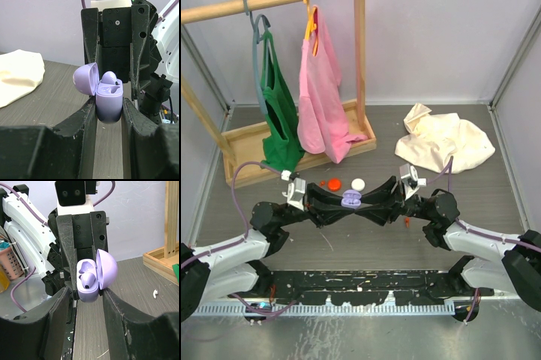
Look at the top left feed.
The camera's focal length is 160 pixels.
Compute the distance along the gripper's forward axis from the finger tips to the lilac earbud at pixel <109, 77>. Still 0.007 m.
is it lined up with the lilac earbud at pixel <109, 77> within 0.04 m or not yep
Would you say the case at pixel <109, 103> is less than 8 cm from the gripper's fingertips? yep
